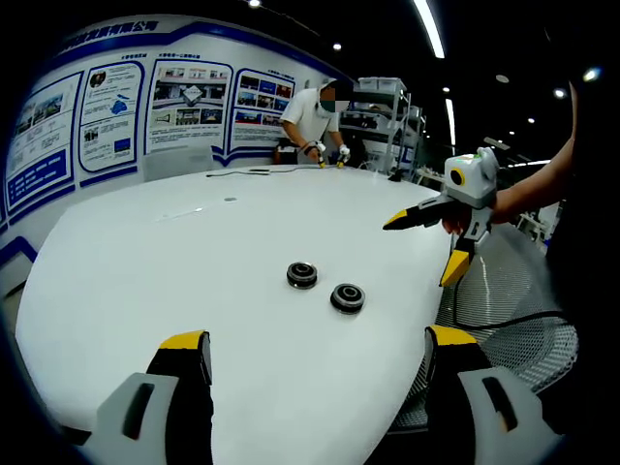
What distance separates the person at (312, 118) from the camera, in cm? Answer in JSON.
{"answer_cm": 141.8}
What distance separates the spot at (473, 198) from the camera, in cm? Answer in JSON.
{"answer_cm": 21.0}
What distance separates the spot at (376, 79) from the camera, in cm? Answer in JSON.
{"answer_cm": 200.8}
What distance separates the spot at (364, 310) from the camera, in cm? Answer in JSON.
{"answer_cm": 25.4}
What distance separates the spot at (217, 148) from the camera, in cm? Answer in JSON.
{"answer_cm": 203.3}
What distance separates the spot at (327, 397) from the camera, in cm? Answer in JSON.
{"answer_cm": 14.3}
